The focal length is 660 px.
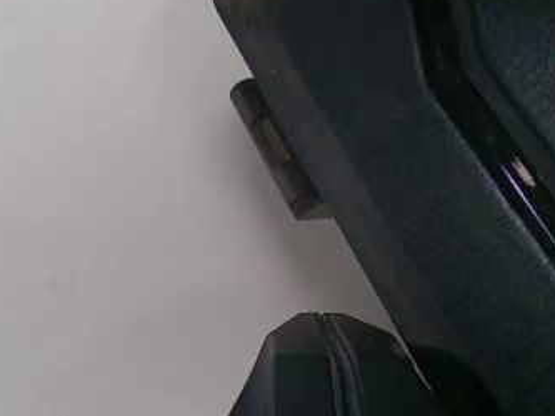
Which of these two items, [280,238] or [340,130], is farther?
[280,238]

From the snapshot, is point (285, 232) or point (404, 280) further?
point (285, 232)

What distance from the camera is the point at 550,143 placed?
0.076m

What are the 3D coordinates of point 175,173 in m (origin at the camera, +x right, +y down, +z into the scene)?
(-0.018, -0.006, 0.115)

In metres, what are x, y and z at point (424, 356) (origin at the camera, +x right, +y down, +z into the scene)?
(0.017, 0.018, 0.077)

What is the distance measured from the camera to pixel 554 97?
0.078 meters

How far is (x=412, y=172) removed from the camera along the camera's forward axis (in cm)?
8.0

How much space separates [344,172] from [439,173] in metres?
0.012

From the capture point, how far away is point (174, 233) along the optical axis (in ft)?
0.365

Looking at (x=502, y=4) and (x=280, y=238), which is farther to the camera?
(x=280, y=238)

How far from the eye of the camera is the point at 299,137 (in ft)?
0.306

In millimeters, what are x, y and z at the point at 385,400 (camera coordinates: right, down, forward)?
(12, 21, 69)

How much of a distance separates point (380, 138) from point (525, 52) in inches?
0.76

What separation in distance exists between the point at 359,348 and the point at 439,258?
0.56 inches

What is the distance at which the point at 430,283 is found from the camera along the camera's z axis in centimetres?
7.6

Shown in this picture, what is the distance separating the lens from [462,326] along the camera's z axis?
7.3 centimetres

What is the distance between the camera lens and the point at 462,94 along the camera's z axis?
0.081m

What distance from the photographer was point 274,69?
0.095 meters

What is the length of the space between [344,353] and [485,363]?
0.63 inches

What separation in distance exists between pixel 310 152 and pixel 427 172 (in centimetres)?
1.8
